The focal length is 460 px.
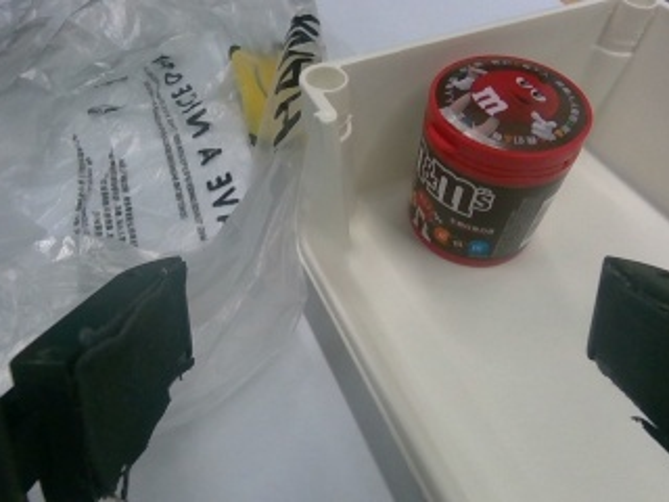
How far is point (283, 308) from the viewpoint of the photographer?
0.17m

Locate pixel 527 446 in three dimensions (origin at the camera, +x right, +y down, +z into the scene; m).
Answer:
(0.075, 0.075, 0.172)

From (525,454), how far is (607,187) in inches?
6.41

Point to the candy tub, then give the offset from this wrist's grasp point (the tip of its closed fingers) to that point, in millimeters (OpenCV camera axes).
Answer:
(494, 157), offset (46, -41, 52)

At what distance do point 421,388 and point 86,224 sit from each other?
0.18m

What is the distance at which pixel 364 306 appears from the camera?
8.11 inches

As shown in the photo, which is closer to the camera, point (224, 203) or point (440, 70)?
point (440, 70)

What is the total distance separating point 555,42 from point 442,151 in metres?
0.11

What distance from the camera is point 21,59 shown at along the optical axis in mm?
271

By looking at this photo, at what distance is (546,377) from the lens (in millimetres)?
188

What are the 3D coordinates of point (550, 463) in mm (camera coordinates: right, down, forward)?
(82, 81, 169)

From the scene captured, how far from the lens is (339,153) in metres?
0.18

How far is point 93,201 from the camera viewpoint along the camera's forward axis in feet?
0.80

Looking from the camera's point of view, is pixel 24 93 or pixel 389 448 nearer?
pixel 389 448

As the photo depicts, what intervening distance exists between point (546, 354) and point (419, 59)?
5.51 inches

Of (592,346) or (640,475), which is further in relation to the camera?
(640,475)

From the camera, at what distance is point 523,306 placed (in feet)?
0.68

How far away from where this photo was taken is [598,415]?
17.9 cm
